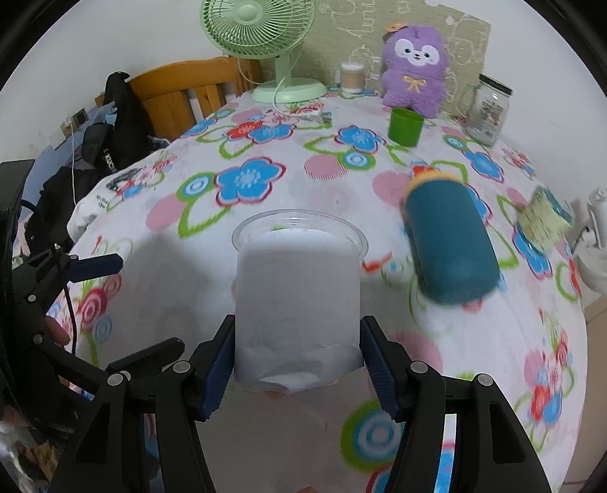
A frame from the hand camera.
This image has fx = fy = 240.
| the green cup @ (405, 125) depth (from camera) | 11.3 inches |
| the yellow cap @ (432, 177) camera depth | 7.0 inches |
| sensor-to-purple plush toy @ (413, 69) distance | 13.0 inches |
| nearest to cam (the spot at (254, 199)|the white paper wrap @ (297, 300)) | the white paper wrap @ (297, 300) |
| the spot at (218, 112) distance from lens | 16.9 inches |
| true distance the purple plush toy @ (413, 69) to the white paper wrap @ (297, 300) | 19.3 inches |
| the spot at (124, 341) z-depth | 6.1 inches |
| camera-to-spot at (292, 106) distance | 16.4 inches |
